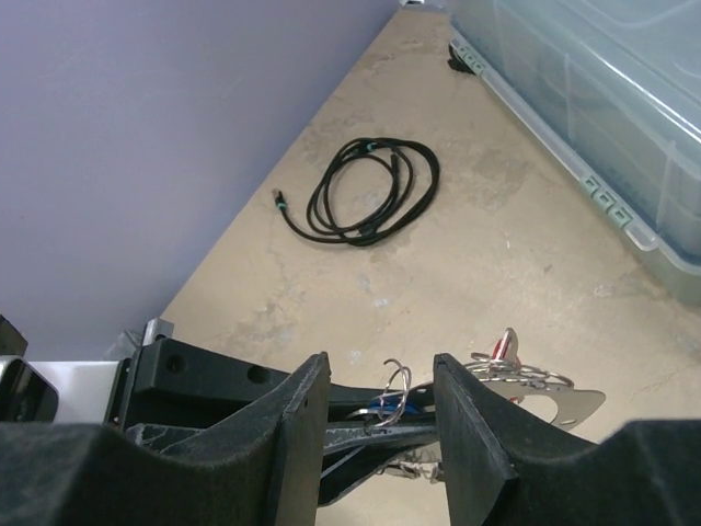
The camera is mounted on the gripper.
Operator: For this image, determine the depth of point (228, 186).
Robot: 30.5 in
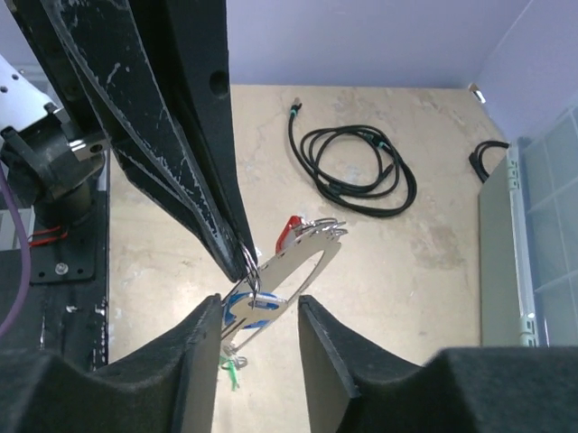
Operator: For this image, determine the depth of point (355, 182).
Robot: 24.3 in
